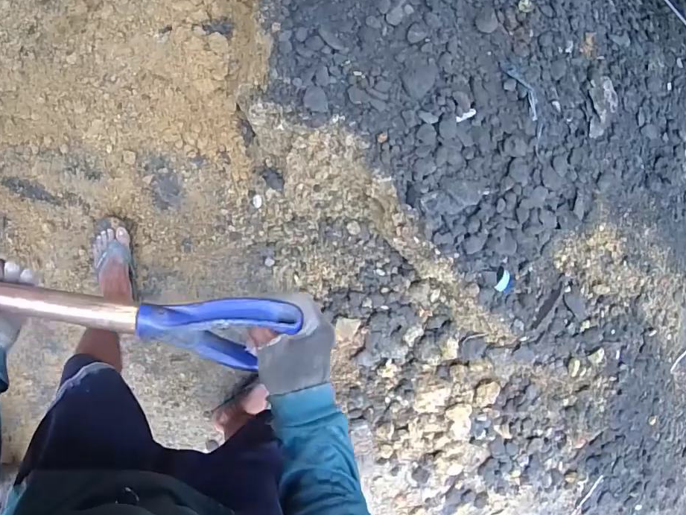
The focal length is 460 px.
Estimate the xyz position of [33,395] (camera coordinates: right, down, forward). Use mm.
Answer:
(-859, 401, 1044)

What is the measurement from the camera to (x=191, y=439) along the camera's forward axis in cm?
117.7

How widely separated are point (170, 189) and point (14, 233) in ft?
1.554

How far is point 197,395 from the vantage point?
1.174m

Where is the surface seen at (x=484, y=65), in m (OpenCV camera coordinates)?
(0.318, -0.389, 0.870)

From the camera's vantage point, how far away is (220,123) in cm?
108.4

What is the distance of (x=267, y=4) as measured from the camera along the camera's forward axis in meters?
0.861

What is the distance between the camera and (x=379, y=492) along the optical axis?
4.362 feet

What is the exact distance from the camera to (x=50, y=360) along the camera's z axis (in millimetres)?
1074

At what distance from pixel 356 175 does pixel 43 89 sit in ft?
2.771

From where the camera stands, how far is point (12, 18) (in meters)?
0.802

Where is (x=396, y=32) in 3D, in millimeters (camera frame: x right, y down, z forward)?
(130, -436, 831)

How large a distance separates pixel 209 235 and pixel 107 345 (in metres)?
0.420

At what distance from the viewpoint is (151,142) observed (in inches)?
43.40

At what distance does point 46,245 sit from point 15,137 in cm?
33.1

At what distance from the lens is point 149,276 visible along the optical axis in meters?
1.141
